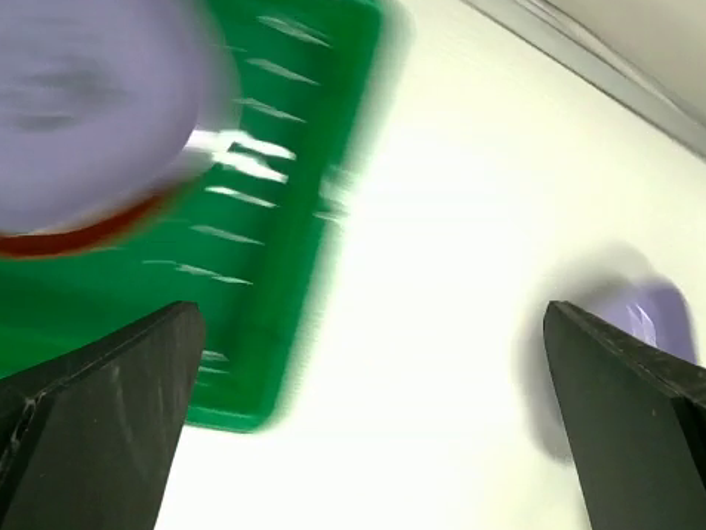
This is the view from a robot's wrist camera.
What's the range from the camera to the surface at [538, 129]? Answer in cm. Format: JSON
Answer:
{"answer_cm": 42.7}
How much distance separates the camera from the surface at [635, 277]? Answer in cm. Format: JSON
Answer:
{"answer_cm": 48.3}
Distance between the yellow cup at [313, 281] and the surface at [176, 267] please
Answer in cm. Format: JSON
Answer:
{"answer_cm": null}
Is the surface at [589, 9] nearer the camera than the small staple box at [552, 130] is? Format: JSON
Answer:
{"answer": null}
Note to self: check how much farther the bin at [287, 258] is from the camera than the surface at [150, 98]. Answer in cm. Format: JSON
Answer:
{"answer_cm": 5.4}
